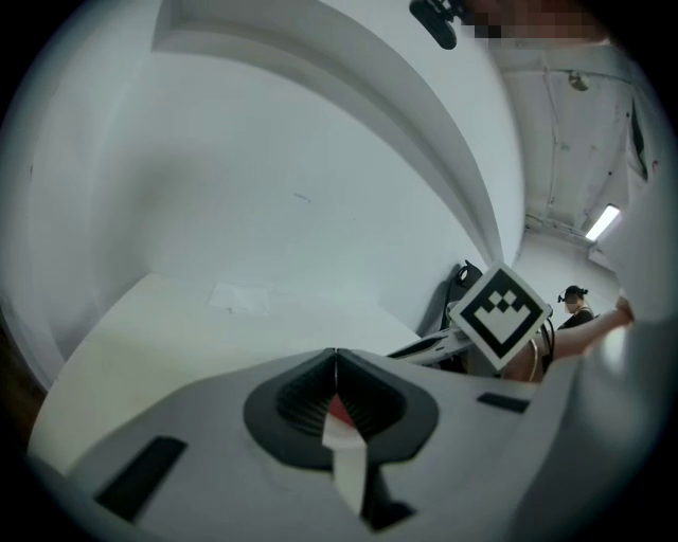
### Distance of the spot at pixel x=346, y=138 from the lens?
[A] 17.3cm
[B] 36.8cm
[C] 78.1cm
B

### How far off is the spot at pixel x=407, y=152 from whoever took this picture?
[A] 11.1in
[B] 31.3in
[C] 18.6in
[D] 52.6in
C

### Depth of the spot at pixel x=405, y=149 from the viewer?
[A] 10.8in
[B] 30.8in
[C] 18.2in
C

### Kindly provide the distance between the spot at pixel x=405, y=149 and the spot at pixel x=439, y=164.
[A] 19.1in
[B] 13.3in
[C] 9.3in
C

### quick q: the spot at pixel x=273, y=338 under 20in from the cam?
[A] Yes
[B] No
A

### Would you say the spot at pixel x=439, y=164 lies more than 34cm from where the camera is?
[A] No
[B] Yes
B

